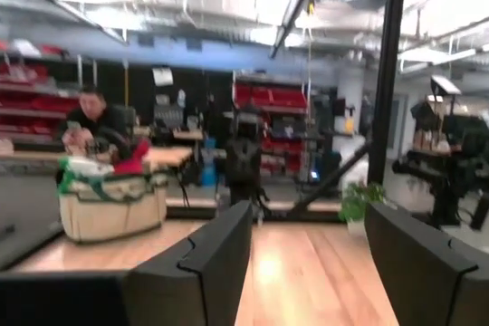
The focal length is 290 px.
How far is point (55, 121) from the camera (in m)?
4.271
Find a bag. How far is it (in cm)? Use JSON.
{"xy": [113, 206], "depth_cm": 56.7}
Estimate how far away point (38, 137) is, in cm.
419.9
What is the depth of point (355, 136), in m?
4.111
